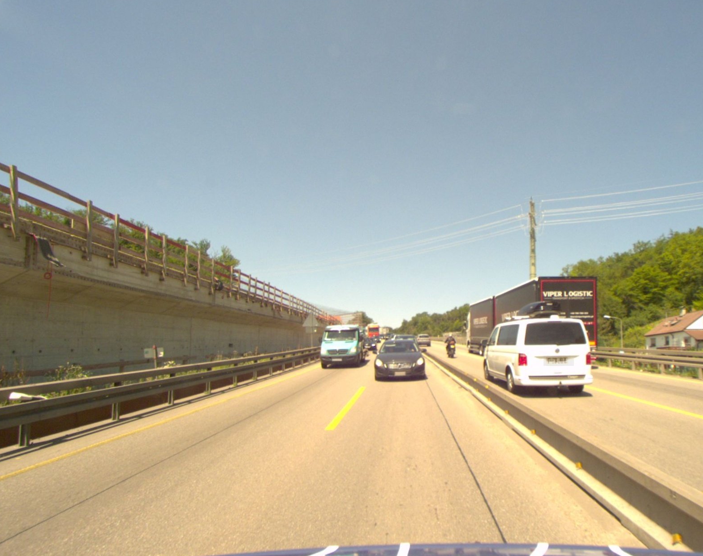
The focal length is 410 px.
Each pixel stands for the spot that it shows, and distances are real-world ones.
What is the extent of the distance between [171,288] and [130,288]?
246cm

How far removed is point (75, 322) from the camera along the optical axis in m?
13.9

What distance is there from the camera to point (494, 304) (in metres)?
24.2

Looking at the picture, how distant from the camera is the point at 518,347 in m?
9.74

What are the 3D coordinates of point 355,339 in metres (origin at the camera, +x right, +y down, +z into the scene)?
(0.32, 3.43, 22.18)

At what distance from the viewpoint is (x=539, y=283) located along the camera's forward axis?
654 inches

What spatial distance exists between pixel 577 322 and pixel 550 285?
815 cm

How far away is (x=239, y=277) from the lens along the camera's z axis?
23874 millimetres

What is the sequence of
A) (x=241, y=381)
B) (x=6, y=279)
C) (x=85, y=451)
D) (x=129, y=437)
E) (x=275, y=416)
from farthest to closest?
(x=241, y=381), (x=6, y=279), (x=275, y=416), (x=129, y=437), (x=85, y=451)

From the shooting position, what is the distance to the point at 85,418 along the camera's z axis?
7496 millimetres

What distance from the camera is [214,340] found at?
2320 cm

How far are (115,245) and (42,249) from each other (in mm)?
2920

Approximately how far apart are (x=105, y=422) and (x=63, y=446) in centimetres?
235

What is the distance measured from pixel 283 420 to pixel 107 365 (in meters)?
9.53

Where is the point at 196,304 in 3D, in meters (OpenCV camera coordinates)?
(-6.71, 1.33, 19.26)

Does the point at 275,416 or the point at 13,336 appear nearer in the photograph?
the point at 275,416

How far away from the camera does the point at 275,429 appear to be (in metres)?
7.49

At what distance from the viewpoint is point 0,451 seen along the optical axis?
715 centimetres

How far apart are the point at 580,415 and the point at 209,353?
1933cm

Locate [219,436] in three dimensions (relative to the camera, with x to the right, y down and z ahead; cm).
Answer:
(-230, 283, 729)

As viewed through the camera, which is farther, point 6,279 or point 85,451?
point 6,279

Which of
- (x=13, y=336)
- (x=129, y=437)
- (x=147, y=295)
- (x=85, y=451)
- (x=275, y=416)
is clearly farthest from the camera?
(x=147, y=295)

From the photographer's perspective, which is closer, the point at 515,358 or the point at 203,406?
the point at 515,358
